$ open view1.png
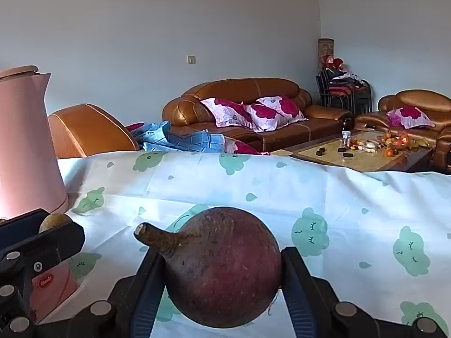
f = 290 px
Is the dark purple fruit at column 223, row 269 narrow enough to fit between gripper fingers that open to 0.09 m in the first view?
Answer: Yes.
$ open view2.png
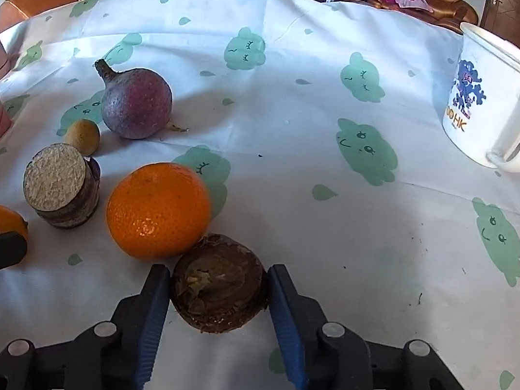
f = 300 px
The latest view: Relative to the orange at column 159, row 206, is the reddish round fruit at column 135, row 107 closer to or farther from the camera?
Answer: farther
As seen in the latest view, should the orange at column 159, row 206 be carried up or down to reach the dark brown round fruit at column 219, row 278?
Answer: down
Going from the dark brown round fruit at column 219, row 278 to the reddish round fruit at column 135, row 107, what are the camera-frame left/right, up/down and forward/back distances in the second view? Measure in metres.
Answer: left 0.051, up 0.085, forward 0.068
